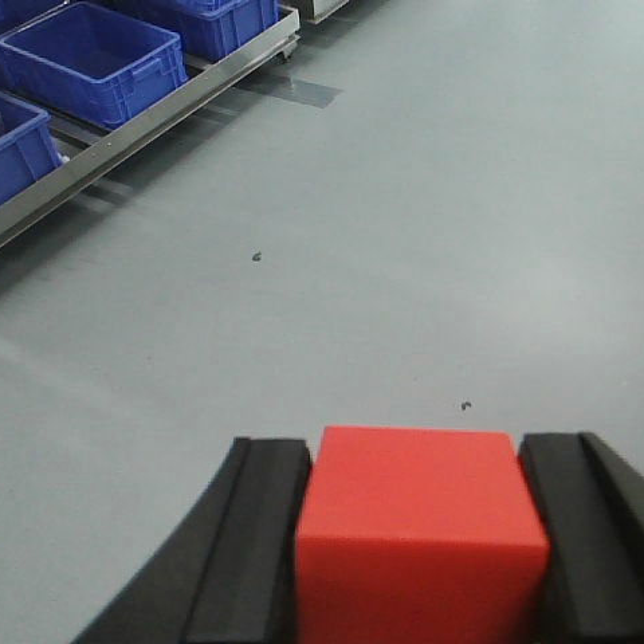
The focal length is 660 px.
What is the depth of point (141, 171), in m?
2.065
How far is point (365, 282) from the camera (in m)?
1.662
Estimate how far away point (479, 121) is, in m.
2.232
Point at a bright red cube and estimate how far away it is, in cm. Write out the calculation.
Pixel: (420, 531)
Endpoints: (297, 534), (546, 534)
Apparent size = 546 − 297 = 249 px
Actual size ≈ 3.5 cm
Distance from the camera = focal length × actual size / apparent size = 660 × 3.5 / 249 = 9.3 cm
